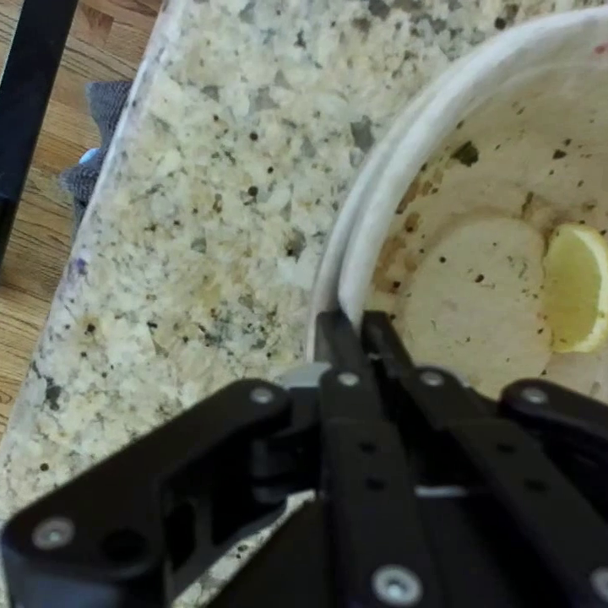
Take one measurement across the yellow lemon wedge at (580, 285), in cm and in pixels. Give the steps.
True size ≈ 4.8 cm
Edge pixels: (580, 224), (580, 352)
Size in the image = 352 - 224 = 128 px
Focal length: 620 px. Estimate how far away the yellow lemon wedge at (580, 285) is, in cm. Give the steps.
Depth = focal length * true size / size in the image = 620 * 4.8 / 128 = 23.2 cm
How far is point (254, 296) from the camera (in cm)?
27.1
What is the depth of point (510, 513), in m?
0.09
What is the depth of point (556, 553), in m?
0.07
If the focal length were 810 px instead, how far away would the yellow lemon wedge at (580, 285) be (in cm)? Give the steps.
Depth = focal length * true size / size in the image = 810 * 4.8 / 128 = 30.4 cm
